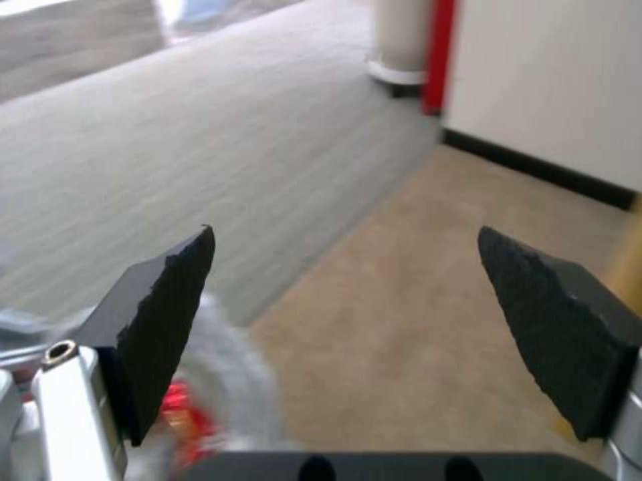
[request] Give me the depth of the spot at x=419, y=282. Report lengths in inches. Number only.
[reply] 31.4
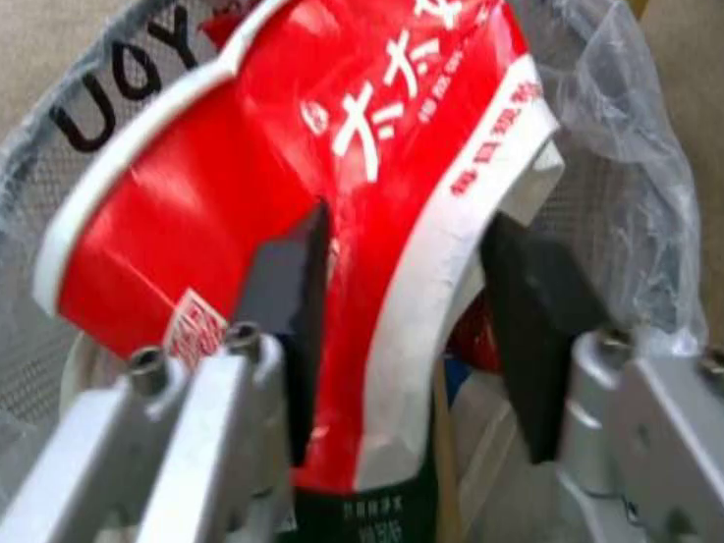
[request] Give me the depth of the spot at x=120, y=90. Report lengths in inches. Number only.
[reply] 7.3
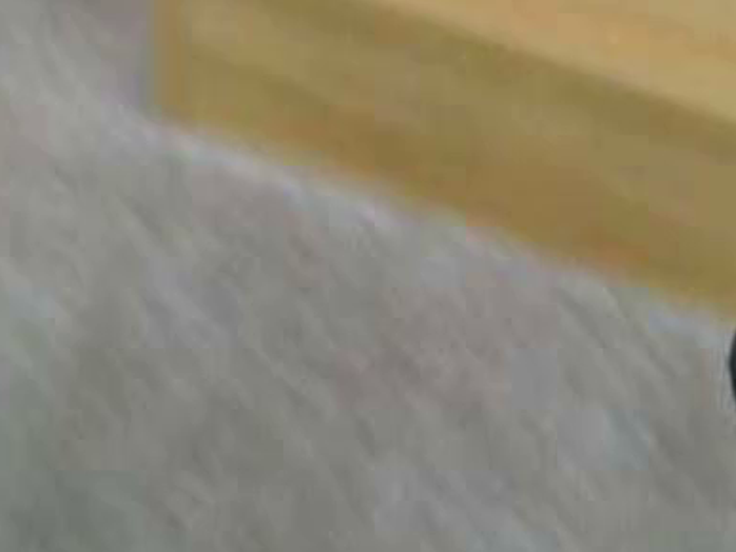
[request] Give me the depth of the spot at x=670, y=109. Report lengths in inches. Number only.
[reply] 15.4
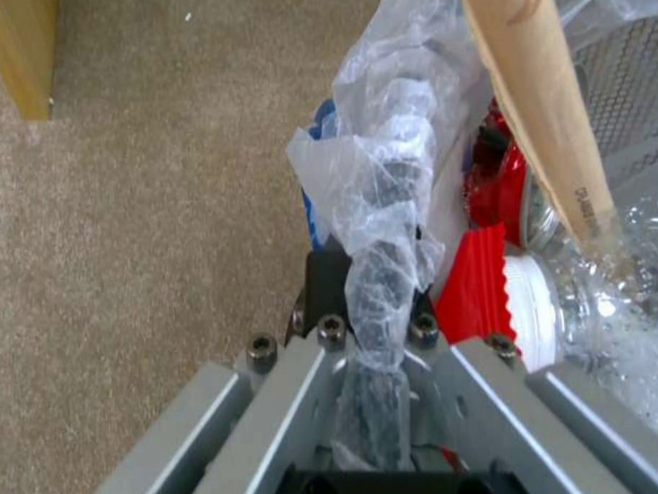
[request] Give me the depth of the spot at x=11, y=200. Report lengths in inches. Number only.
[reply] 13.9
